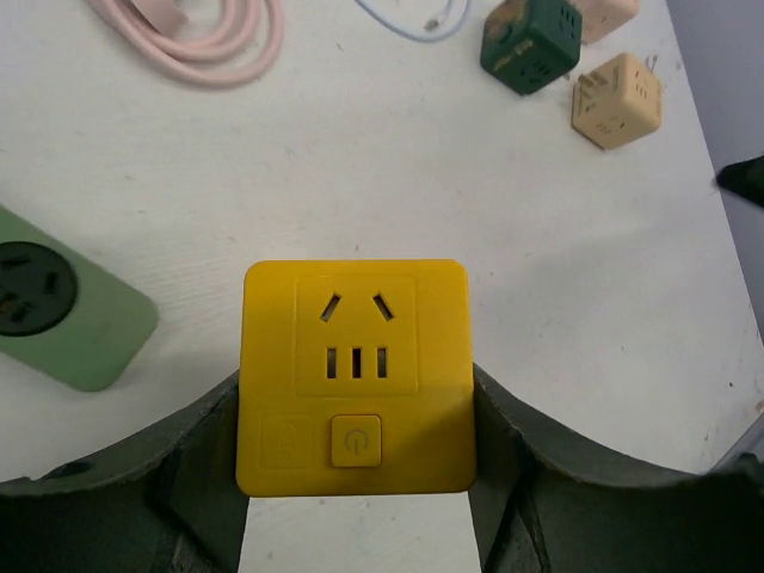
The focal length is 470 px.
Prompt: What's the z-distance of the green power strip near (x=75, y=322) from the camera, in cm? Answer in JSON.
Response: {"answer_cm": 18.4}

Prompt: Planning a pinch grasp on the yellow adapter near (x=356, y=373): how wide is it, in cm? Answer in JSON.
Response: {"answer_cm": 5.7}

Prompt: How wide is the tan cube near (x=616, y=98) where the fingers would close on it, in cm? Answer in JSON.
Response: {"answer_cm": 8.6}

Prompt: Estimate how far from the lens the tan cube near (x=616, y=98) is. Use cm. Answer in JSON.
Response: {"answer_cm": 40.1}

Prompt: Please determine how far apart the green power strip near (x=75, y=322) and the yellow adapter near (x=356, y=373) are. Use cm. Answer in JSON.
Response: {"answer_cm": 13.5}

